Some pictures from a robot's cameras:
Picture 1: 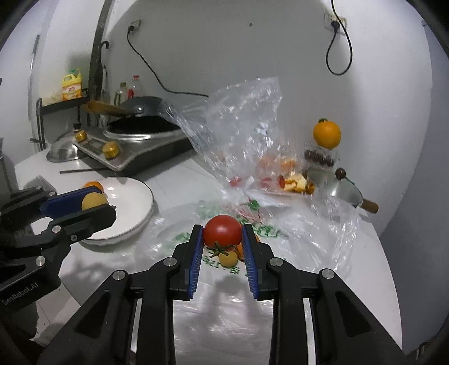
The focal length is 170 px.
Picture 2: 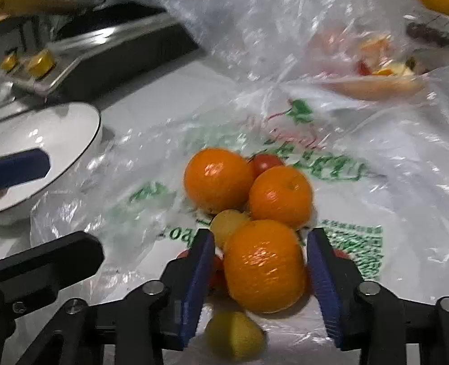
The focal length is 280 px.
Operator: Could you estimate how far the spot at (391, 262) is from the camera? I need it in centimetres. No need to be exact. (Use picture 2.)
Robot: 14
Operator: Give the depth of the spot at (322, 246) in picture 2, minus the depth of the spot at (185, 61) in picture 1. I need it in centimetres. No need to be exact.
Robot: -52
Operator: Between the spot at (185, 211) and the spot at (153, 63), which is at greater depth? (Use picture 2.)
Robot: spot at (153, 63)
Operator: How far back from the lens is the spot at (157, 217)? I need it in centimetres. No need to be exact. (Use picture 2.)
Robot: 19
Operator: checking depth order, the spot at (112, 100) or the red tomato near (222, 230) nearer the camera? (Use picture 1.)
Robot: red tomato near (222, 230)
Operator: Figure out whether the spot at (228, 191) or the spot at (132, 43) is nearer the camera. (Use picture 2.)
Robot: spot at (228, 191)
